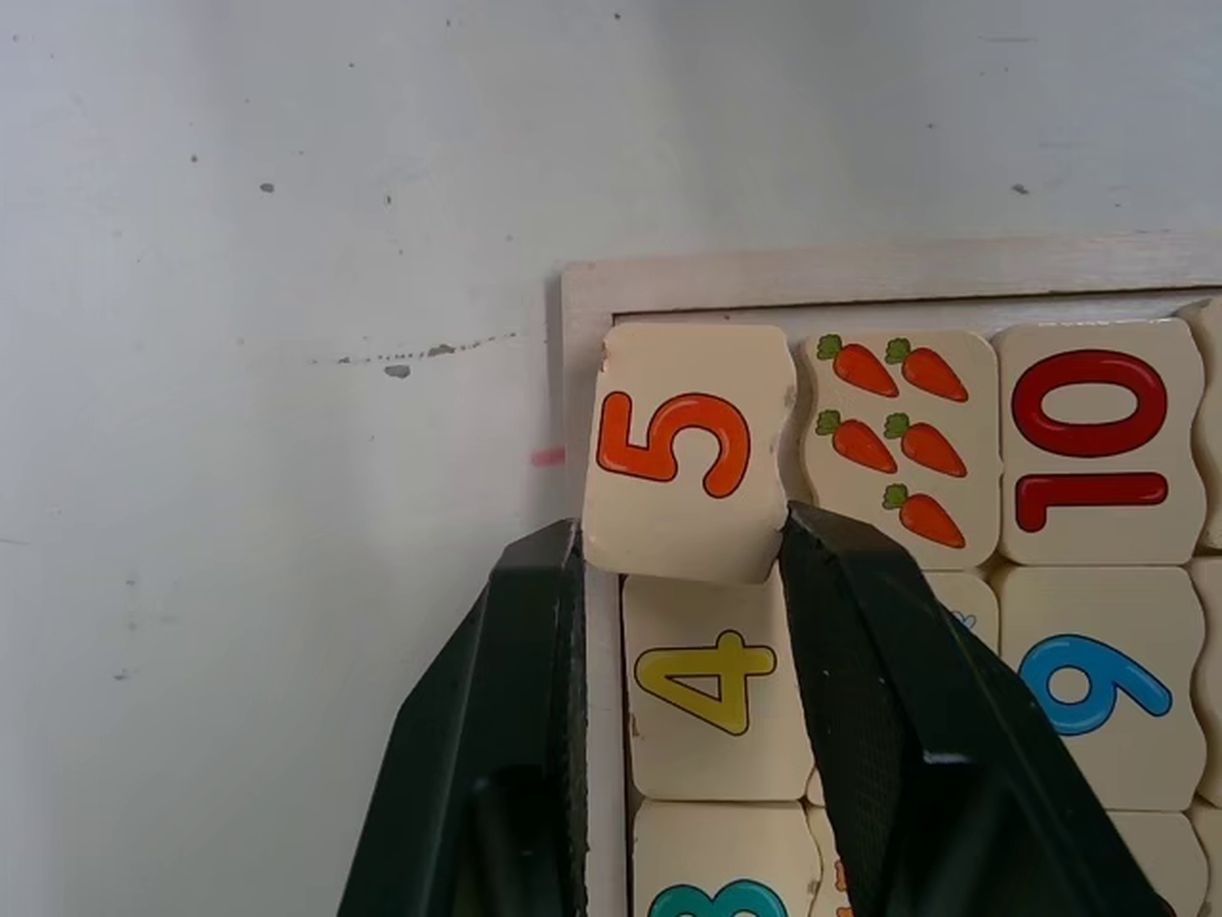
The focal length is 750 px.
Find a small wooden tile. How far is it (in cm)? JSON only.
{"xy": [684, 497], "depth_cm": 9.9}
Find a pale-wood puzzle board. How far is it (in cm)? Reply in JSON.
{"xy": [930, 287], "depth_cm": 11.2}
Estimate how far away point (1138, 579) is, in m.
0.107
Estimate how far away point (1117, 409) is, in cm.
10.7
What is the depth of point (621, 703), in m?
0.117
